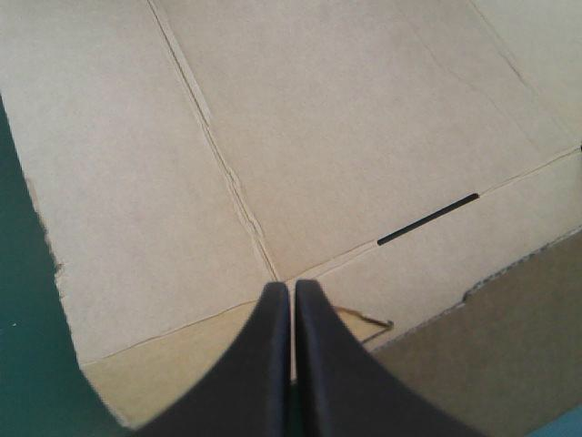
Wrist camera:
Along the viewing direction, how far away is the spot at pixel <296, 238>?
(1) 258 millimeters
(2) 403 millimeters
1
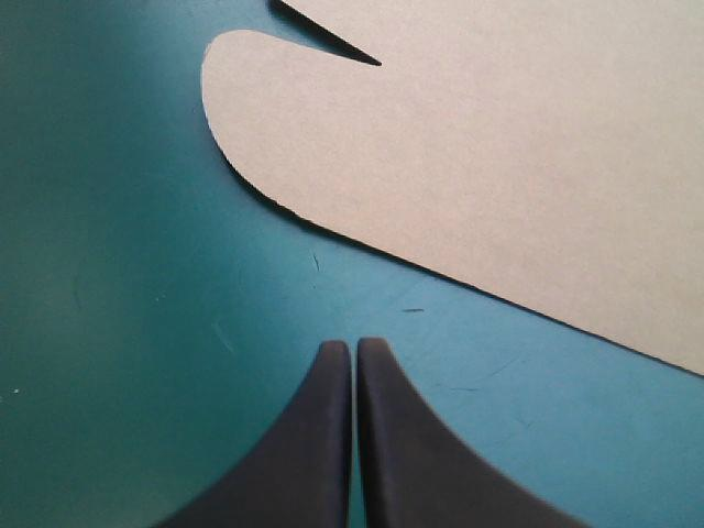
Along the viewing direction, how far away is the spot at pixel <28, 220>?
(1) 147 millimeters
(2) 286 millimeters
2
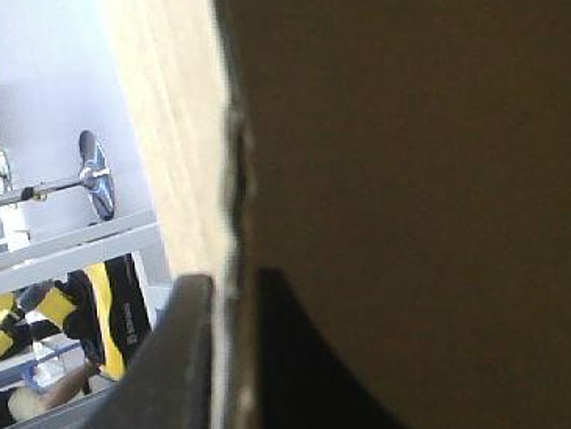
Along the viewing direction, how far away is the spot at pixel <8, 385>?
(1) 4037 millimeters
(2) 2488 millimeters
1
